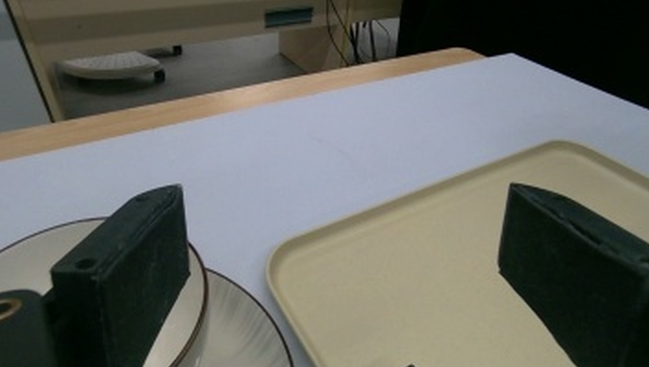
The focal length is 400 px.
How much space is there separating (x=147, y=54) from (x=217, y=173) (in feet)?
6.176

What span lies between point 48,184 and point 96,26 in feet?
3.578

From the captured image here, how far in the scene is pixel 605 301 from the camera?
70 mm

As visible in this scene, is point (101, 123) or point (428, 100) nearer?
point (101, 123)

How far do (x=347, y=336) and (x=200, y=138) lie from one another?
25.8cm

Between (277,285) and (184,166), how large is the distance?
16.6cm

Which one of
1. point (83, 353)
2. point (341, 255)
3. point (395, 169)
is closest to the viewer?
point (83, 353)

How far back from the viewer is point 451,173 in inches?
15.61

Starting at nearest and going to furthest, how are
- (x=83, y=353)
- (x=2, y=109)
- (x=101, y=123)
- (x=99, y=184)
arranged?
(x=83, y=353) → (x=99, y=184) → (x=101, y=123) → (x=2, y=109)

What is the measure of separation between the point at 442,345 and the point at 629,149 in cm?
37.1

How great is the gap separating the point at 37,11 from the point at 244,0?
64.3cm

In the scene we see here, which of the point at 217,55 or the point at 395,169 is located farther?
the point at 217,55

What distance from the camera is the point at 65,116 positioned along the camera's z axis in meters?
1.470

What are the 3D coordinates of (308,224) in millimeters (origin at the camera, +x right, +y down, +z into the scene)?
(-13, 33, 322)

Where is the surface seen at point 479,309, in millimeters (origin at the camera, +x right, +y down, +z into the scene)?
(103, 84, 271)

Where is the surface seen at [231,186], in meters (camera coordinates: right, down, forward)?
(-0.083, 0.002, 0.351)

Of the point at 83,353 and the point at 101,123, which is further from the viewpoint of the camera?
the point at 101,123

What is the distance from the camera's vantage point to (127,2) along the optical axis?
1200 mm

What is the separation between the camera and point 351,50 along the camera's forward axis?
178.0 centimetres

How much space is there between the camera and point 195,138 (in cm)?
40.7

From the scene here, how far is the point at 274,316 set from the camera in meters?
0.253

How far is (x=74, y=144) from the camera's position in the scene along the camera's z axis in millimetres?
407

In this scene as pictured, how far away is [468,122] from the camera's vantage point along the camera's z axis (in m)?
0.484
